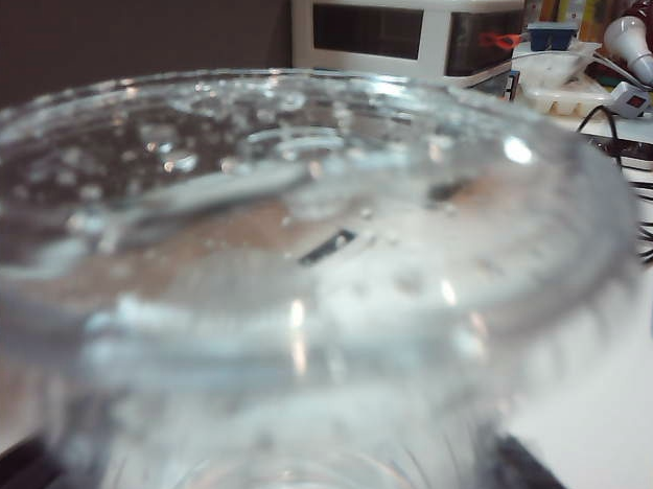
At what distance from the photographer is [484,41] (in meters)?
0.352

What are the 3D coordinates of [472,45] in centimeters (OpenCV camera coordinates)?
(10.6, -14.4, 34.2)

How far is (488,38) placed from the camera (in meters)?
0.357

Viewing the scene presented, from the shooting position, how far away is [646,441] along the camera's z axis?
19.8 centimetres

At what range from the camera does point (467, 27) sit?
33.0 centimetres

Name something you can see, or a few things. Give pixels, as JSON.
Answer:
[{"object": "cup", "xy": [305, 254]}]

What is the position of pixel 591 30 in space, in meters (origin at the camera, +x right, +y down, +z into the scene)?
(0.454, -0.366, 0.806)

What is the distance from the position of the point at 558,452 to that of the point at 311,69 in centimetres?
34.0

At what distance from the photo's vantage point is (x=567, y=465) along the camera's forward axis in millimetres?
189

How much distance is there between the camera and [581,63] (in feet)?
2.333

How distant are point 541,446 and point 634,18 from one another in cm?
85.1

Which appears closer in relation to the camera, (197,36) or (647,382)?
(647,382)

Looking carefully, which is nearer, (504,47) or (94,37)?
(94,37)

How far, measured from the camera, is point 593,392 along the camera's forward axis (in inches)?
8.84

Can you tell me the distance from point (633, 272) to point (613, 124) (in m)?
0.404

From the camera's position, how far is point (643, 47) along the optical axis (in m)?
0.748

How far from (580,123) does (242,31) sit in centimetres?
49.6

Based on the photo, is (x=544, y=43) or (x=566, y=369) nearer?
(x=566, y=369)
